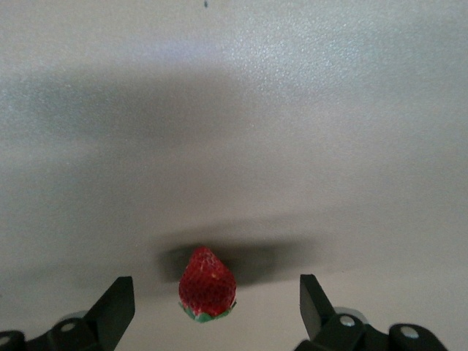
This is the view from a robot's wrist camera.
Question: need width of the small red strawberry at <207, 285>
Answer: 0.032 metres

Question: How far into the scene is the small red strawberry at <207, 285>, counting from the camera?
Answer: 0.144 metres

